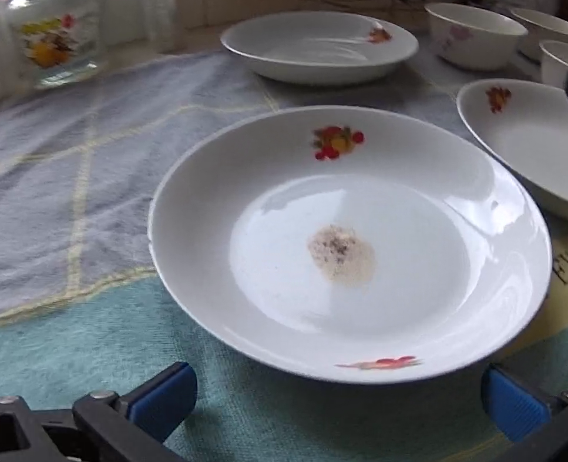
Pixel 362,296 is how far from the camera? Pixel 362,296 sits about 0.184 m away.
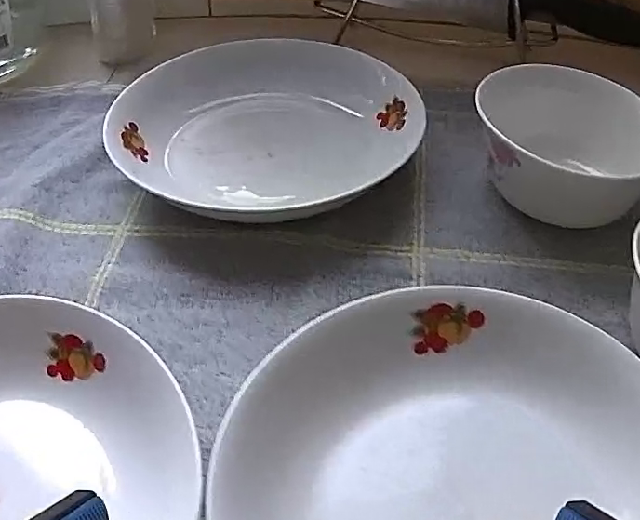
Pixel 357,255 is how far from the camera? Pixel 357,255 sits about 0.342 m away.
